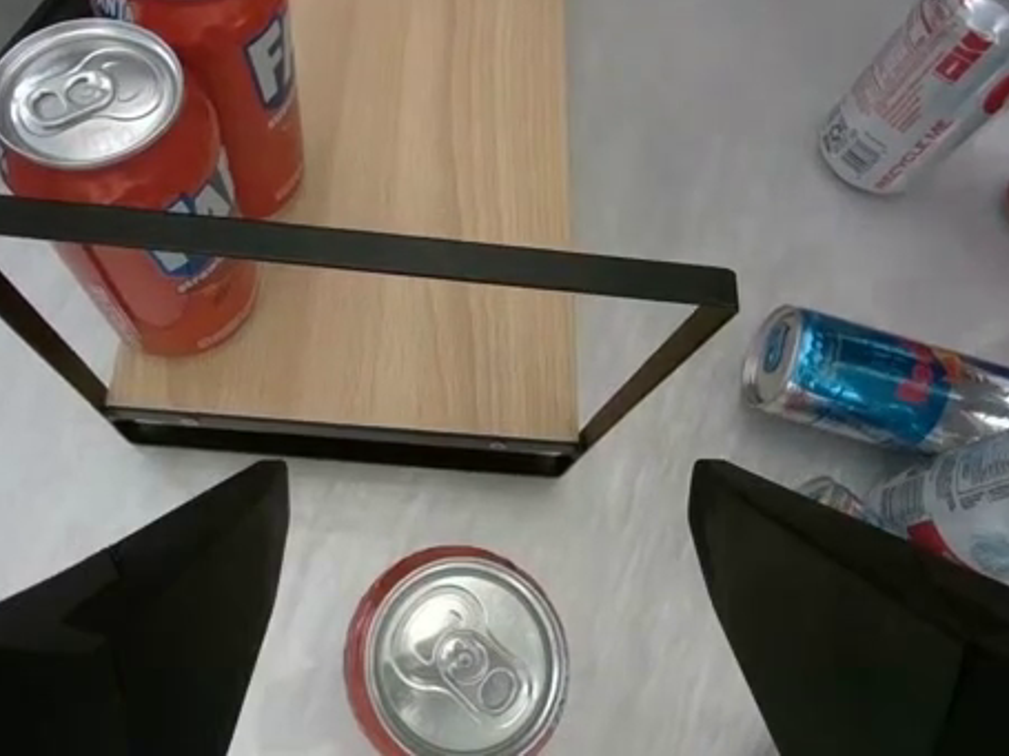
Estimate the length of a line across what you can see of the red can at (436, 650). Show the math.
True span ~ 6.0 cm
Endpoints: (347, 650), (566, 650)
Span in pixels = 566 - 347 = 219 px
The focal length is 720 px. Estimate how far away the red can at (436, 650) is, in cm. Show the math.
Distance = focal length * true span / span in pixels = 720 * 6.0 / 219 = 19.7 cm
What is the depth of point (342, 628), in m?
0.31
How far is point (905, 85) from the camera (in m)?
0.36
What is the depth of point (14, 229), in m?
0.17
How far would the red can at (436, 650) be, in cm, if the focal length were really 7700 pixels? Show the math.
Distance = focal length * true span / span in pixels = 7700 * 6.0 / 219 = 211.0 cm
